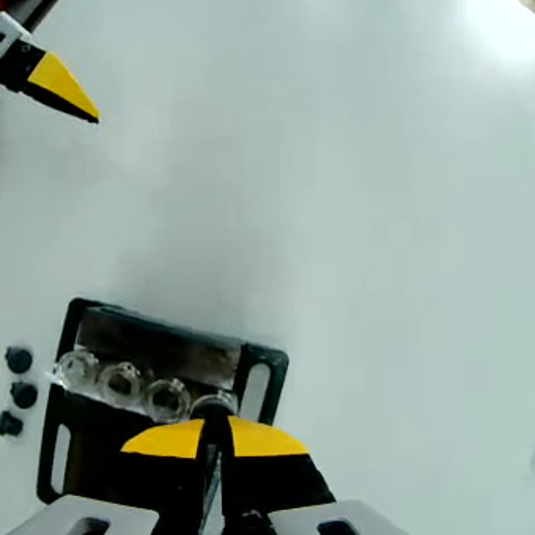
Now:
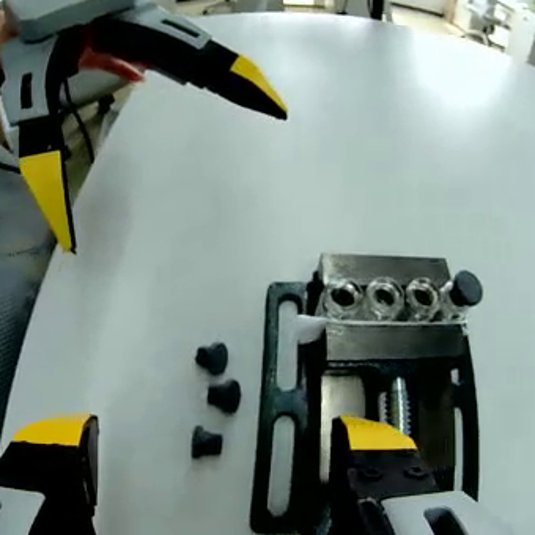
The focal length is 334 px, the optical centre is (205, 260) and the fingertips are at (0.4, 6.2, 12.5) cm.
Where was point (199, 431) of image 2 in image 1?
[5, 416]
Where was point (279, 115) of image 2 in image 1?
[91, 120]
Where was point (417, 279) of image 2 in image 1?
[169, 377]
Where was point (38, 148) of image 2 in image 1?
out of view
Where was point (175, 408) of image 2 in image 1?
out of view
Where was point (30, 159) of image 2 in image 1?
out of view
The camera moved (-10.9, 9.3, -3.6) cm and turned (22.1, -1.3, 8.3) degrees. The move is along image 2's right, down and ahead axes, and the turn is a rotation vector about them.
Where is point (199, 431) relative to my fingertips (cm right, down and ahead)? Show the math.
Match in image 1: (5, 416)
Lens distortion: too large to triangulate
Depth ≈ 16.0 cm
Right of the camera ≈ -0.3 cm
Down from the camera ≈ 9.1 cm
From the fingertips = (right, down, depth) − fingertips = (-0.3, 9.1, 16.0) − (0.4, 6.2, 12.5) = (-0.7, 2.9, 3.5) cm
Between the fingers? no
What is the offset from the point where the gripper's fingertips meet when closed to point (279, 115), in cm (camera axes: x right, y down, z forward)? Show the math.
Match in image 1: (91, 120)
Lens distortion: too large to triangulate
Depth ≈ 19.6 cm
Right of the camera ≈ 4.7 cm
Down from the camera ≈ -9.3 cm
From the fingertips = (right, down, depth) − fingertips = (4.7, -9.3, 19.6) − (0.4, 6.2, 12.5) = (4.3, -15.5, 7.1) cm
Between the fingers? no
